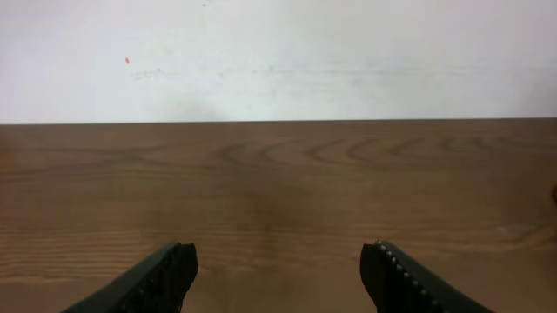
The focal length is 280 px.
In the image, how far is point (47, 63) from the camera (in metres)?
0.538

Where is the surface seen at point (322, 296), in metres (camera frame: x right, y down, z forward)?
(0.068, 0.229, 0.462)

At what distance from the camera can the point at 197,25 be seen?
50.4 cm

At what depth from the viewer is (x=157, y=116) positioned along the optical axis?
2.168 feet

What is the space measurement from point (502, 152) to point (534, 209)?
153mm

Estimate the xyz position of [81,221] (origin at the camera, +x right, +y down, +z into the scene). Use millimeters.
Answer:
(-367, 119, 515)

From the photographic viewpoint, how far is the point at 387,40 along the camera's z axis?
21.86 inches

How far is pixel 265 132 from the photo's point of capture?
67.5 cm

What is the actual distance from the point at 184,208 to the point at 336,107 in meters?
0.410

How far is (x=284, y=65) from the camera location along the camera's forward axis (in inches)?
22.85

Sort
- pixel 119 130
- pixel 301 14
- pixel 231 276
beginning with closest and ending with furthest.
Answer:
pixel 231 276 → pixel 301 14 → pixel 119 130

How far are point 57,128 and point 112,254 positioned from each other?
36.6cm

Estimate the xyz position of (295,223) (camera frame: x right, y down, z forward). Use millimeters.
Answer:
(28, 128, 537)

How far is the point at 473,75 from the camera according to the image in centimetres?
63.9

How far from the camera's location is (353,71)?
1.986ft

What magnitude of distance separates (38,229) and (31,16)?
0.368m

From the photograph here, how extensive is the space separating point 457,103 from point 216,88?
1.933 feet

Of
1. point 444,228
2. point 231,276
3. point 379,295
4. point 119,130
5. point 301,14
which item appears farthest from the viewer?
point 119,130

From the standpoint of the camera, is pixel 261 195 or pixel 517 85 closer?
pixel 261 195

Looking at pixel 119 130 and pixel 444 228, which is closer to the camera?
pixel 444 228

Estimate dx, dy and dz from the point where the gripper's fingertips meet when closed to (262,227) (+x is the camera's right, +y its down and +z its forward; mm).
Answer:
(-33, 98, 433)

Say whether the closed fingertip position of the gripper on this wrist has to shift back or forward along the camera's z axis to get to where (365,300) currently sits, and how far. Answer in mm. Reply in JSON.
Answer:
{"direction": "forward", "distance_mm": 366}

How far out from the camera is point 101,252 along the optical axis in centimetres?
48.2

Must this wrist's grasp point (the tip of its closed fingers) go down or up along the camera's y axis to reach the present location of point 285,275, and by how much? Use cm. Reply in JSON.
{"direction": "down", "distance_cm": 16.7}

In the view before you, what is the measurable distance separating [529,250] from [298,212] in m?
0.444

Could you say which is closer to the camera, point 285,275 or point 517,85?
point 285,275

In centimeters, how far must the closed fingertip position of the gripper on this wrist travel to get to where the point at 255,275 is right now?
41.7
